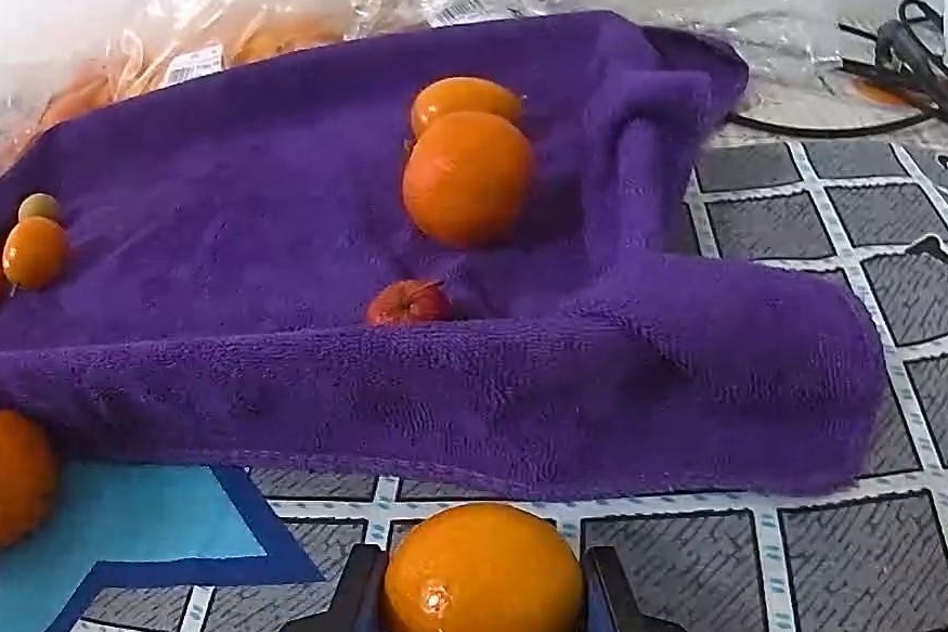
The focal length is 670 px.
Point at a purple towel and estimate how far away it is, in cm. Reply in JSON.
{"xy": [276, 266], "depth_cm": 21.8}
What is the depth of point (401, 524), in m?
0.148
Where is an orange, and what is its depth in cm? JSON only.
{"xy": [482, 598], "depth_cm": 9.9}
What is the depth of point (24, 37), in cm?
42.2
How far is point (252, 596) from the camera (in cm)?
14.2
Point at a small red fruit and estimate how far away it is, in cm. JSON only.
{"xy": [408, 304], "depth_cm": 16.3}
